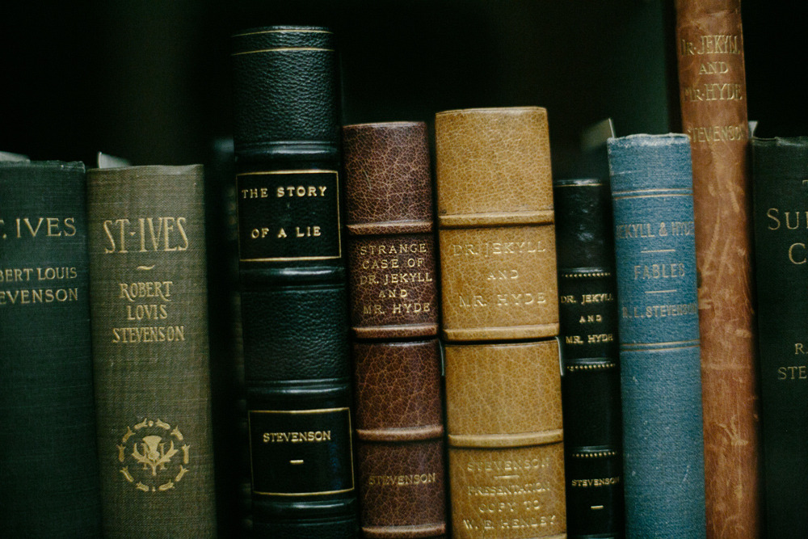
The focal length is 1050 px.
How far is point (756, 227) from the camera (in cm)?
33.3
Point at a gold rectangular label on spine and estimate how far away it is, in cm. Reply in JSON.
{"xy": [288, 216], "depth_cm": 32.2}
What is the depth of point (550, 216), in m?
0.329
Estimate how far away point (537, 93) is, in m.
0.392
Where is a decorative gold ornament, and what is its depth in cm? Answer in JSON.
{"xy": [153, 456], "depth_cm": 32.2}
